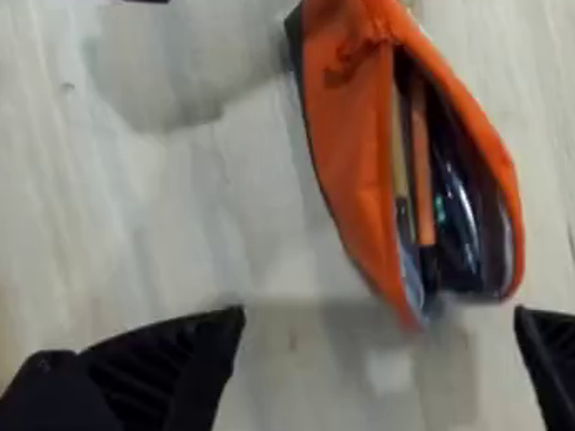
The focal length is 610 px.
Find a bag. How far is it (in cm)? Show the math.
Position in the image: (408, 151)
Endpoints: (316, 175), (481, 110)
Size in the image = sqrt((481 - 316)^2 + (175 - 110)^2) = 177 px
Physical size: about 10.8 cm
Distance = focal length * physical size / size in the image = 610 * 10.8 / 177 = 37.2 cm
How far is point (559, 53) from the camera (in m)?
0.437
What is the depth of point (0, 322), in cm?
38.4
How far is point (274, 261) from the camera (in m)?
0.409
